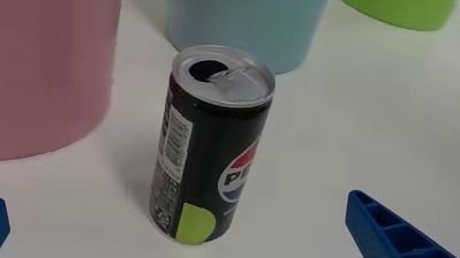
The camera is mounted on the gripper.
* **the can @ (209, 144) maximum length:** 114 mm
* **the can @ (209, 144) grip opening:** 49 mm
* **the can @ (209, 144) depth:** 215 mm
